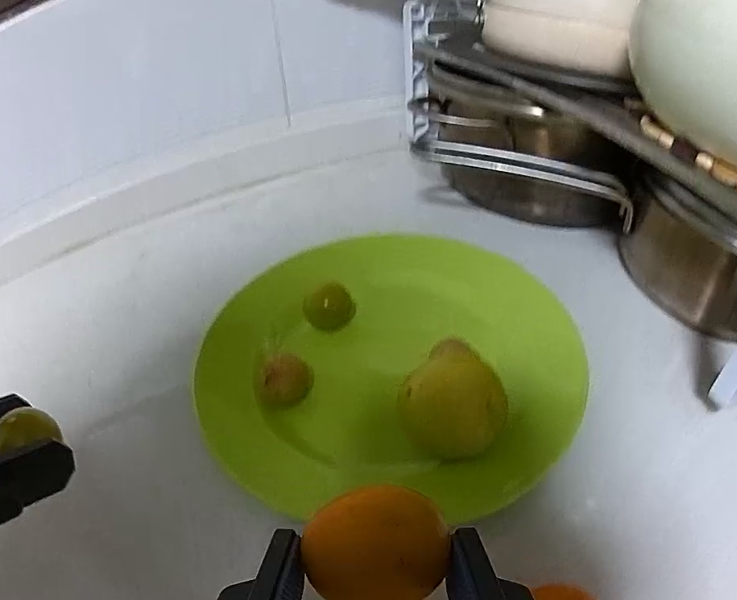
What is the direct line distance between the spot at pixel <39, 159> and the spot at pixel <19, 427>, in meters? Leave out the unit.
0.372

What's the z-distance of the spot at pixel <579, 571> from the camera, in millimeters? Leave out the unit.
184

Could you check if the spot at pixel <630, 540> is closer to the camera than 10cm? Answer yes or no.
no

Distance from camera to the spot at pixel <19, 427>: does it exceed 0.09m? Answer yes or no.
yes

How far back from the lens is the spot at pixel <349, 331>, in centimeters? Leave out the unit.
30.5

